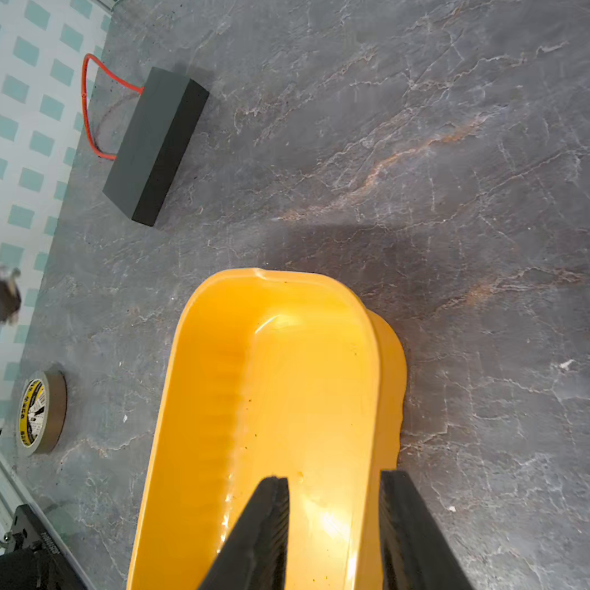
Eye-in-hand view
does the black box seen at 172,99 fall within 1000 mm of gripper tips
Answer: Yes
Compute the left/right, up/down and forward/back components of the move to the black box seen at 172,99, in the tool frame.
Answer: Left by 184 mm, then up by 82 mm, then forward by 401 mm
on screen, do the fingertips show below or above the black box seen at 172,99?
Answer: Below
